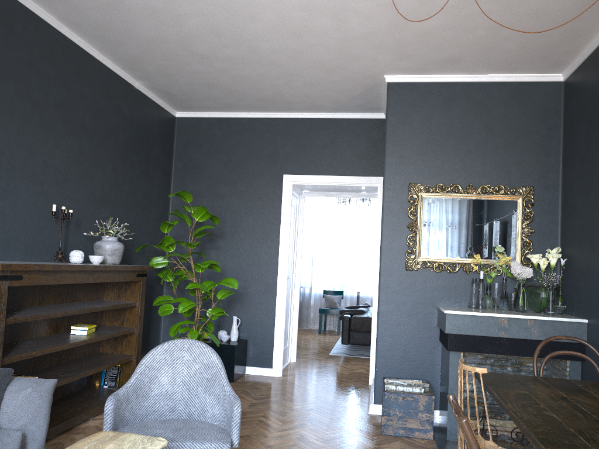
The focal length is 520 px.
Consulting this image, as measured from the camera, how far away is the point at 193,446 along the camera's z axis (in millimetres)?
2392

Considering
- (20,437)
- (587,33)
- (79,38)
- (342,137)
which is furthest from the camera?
(342,137)

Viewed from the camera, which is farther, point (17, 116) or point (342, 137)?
point (342, 137)

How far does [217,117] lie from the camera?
6.14 m

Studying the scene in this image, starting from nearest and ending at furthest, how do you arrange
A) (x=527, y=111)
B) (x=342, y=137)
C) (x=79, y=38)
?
1. (x=79, y=38)
2. (x=527, y=111)
3. (x=342, y=137)

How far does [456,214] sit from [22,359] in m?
3.46

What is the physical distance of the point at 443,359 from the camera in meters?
4.28

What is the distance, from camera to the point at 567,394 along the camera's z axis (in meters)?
2.38

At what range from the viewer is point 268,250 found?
234 inches

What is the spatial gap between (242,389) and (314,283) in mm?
5384

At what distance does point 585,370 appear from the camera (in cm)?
373

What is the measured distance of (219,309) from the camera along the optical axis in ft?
15.6

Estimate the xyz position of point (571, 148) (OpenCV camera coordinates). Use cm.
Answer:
(221, -68, 420)

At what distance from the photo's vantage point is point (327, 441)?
3.71m

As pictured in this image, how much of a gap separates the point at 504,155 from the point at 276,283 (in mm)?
2759

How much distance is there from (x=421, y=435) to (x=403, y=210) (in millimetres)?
1861

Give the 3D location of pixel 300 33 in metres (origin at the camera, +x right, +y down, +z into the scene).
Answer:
(0.01, -1.51, 3.93)

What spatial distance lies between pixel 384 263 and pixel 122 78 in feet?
9.92

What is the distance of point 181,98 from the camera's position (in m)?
5.67

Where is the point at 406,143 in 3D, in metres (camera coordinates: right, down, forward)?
(0.95, -0.80, 4.64)

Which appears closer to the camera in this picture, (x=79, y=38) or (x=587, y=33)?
(x=587, y=33)

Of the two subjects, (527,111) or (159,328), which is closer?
(527,111)

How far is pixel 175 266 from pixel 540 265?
12.8 feet
